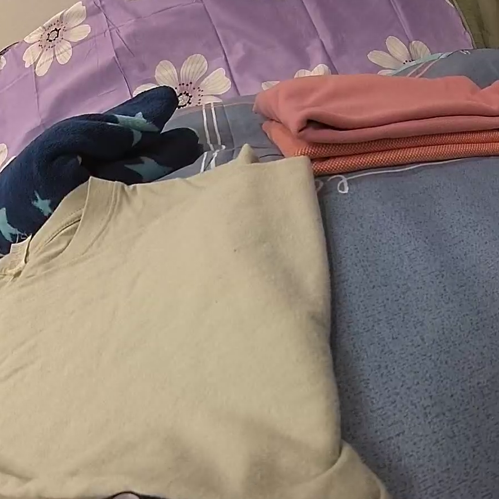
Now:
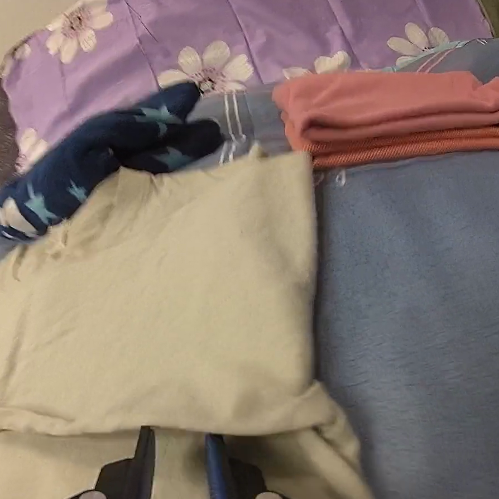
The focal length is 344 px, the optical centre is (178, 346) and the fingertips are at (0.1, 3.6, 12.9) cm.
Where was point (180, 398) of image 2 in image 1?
[167, 457]
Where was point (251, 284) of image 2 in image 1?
[251, 312]
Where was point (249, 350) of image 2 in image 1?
[256, 398]
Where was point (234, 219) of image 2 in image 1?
[224, 232]
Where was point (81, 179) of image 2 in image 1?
[46, 190]
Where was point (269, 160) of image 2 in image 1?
[261, 164]
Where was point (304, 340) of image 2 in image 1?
[327, 388]
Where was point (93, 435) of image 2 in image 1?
out of view
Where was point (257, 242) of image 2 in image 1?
[255, 259]
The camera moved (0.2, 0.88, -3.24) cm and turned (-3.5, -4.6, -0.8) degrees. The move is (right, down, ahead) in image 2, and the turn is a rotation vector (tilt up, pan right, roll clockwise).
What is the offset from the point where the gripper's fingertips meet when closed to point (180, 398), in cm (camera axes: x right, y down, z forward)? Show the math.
Same point in image 1: (167, 457)
Lens distortion: too large to triangulate
Depth ~ 13.4 cm
Right of the camera = (x - centre x) * depth / focal length = (180 - 178) * 13.4 / 344 = 0.1 cm
Down from the camera = (y - centre y) * depth / focal length = (398 - 346) * 13.4 / 344 = 2.0 cm
From the fingertips = (right, down, depth) - fingertips = (0.1, 2.0, 13.4) - (0.1, 3.6, 12.9) = (0.0, -1.6, 0.5) cm
Is that point where the fingertips would close? maybe
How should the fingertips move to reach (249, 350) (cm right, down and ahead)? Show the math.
Same point in image 1: (256, 398)
Lens distortion: small
Without the rotation = (256, 398) rotated by (3.5, 4.6, 0.8) degrees = (284, 379)
Parallax in x = 284 - 249 = 35 px
Pixels from centre = 284 - 178 = 106 px
Depth = (focal length * move right - pixels from centre * move ahead) / parallax = (344 * 0.2 - 106 * (-3.24)) / 35 = (68.8 - (-343.44)) / 35 = 412.24 / 35 = 11.8 cm
Right of the camera = (x - centre x) * depth / focal length = (249 - 178) * 11.8 / 344 = 2.4 cm
Down from the camera = (y - centre y) * depth / focal length = (350 - 346) * 11.8 / 344 = 0.1 cm
From the fingertips = (right, down, depth) - fingertips = (2.4, 0.1, 11.8) - (0.1, 3.6, 12.9) = (2.3, -3.5, -1.1) cm
Is that point where the fingertips would close? no
